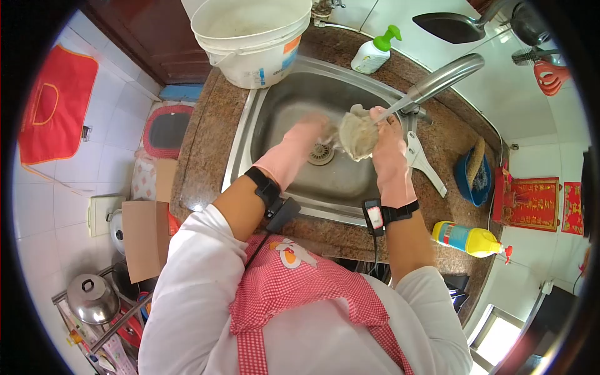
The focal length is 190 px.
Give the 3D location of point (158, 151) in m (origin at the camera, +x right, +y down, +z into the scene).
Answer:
(-1.124, -0.342, 1.115)

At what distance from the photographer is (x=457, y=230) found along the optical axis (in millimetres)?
372

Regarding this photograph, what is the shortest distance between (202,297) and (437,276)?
13.02 inches

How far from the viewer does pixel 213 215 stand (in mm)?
235

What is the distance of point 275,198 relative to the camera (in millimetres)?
306

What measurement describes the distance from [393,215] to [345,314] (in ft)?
0.665

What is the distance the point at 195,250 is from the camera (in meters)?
0.188

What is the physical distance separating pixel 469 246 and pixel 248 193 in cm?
50.3

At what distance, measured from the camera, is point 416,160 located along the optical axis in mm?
447

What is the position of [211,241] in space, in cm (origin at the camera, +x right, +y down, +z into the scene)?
(-11.0, 5.4, 20.0)

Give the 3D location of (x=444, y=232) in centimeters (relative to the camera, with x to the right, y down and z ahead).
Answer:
(38.5, 10.1, 41.8)

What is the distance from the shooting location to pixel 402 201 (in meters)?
0.297

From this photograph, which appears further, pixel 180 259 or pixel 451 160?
pixel 451 160

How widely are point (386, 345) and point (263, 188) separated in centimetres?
27.3

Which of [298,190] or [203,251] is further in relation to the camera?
[298,190]

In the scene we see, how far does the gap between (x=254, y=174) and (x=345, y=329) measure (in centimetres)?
25.3

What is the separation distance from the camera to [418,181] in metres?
0.463

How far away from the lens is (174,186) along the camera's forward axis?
0.373 m

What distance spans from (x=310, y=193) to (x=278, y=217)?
0.312 m

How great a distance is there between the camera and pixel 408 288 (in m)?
0.249
